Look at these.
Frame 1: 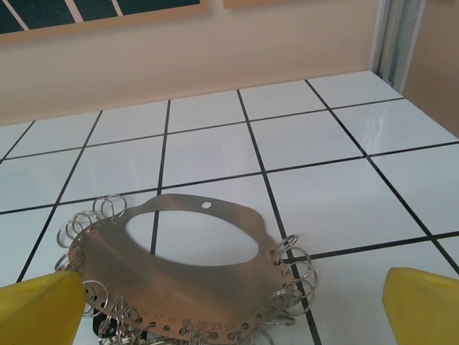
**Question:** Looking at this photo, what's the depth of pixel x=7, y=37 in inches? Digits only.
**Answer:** 16.2

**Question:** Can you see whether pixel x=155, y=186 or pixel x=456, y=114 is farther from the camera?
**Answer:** pixel x=456, y=114

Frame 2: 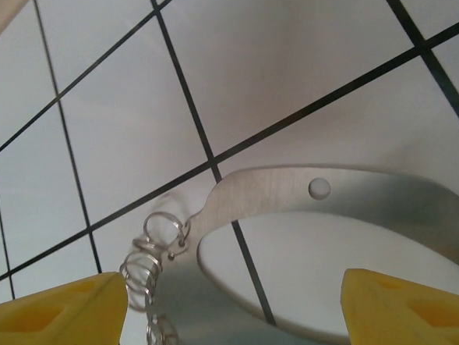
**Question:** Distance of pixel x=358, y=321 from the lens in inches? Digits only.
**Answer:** 3.2

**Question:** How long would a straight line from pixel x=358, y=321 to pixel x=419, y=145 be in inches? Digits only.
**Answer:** 2.7

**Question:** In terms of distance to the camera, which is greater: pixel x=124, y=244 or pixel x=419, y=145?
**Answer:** pixel x=124, y=244

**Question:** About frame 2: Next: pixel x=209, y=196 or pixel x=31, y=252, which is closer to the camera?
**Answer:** pixel x=209, y=196

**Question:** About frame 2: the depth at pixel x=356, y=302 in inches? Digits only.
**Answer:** 3.3

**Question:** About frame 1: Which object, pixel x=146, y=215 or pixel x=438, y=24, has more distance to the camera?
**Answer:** pixel x=438, y=24

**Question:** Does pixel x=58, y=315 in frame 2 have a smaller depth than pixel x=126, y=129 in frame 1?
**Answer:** Yes.

